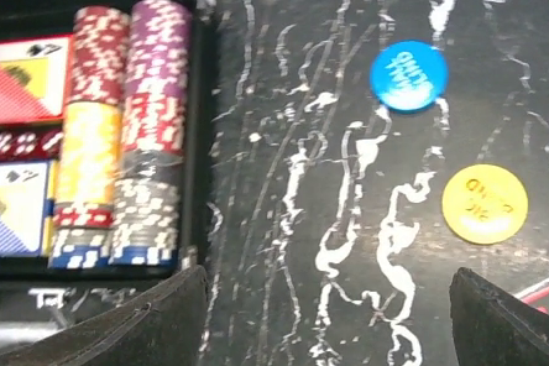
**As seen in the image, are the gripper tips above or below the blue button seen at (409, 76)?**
below

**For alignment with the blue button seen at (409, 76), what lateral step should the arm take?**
54 mm right

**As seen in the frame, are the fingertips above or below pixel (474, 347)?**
above

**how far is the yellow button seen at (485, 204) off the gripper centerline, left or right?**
97 mm right

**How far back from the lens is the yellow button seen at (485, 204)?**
301 mm

